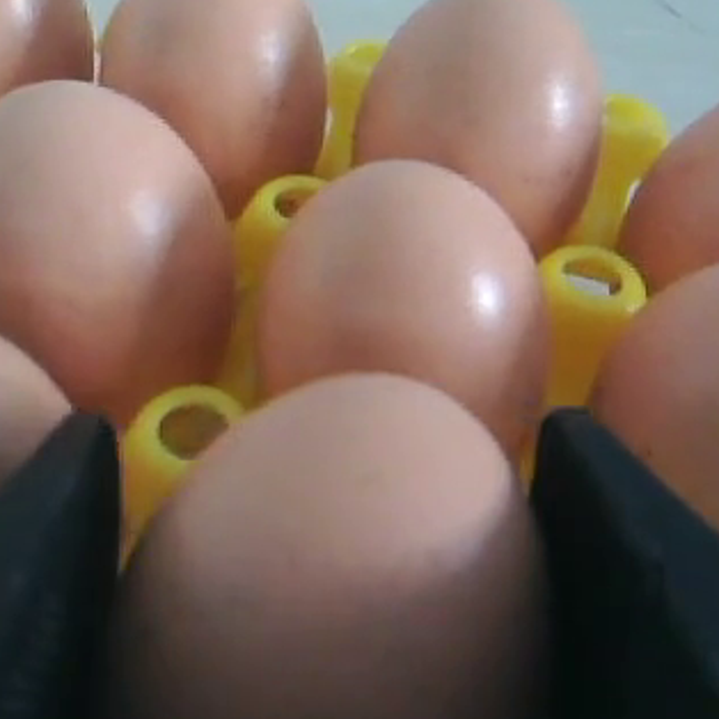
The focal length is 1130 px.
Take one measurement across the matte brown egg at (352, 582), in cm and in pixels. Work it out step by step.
True size ~ 3.5 cm
Edge pixels: (127, 582), (541, 582)
Apparent size = 541 - 127 = 414 px
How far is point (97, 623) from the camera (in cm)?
10.5
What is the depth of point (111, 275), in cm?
15.1
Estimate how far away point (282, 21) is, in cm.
19.4
